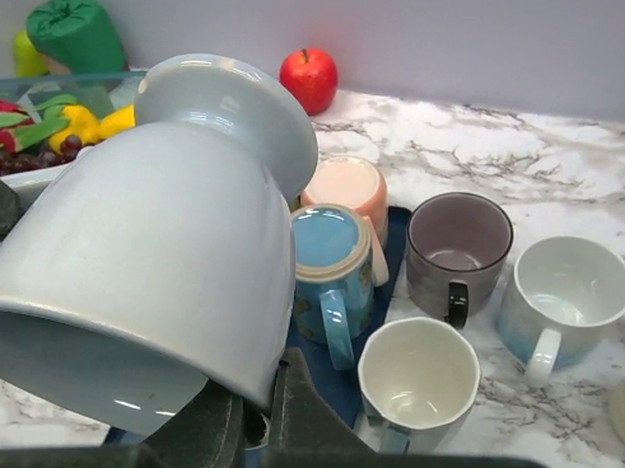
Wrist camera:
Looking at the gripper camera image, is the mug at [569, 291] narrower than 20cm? yes
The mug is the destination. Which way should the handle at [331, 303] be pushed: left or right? right
